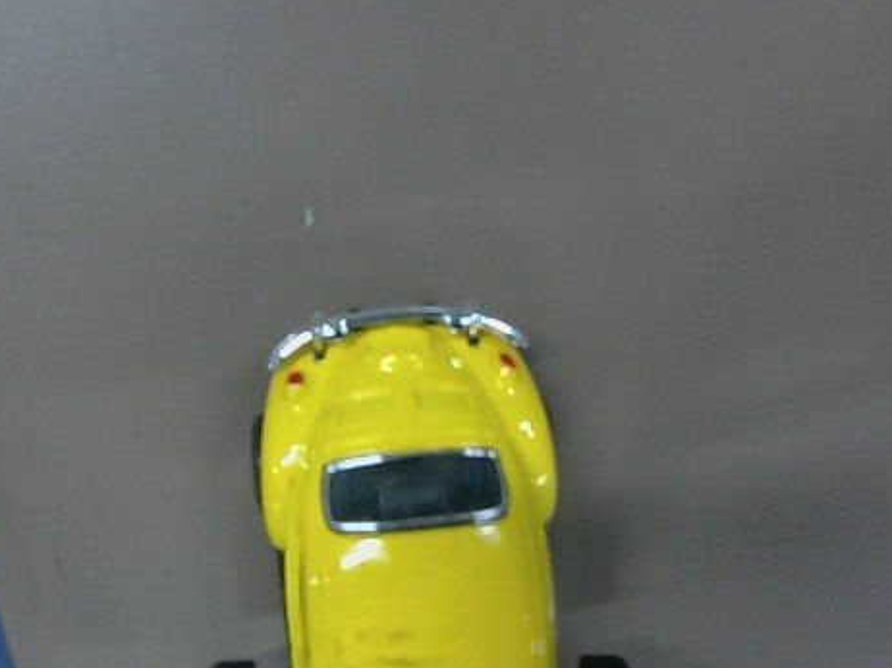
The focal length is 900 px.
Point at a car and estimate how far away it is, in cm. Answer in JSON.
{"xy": [404, 446], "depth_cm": 13.3}
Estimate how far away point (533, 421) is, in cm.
14.0
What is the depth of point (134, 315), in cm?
15.8
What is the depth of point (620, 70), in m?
0.151
